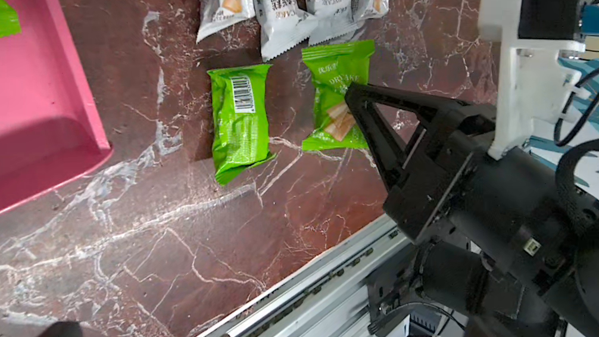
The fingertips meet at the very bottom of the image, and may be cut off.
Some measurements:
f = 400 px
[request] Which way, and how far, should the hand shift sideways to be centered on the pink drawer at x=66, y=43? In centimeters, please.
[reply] From here, 9.7 centimetres left.
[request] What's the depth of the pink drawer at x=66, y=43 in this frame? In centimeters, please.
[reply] Roughly 19.0 centimetres from the viewpoint.
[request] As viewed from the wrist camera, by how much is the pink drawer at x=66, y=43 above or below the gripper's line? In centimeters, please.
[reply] A correction of 2.8 centimetres up.
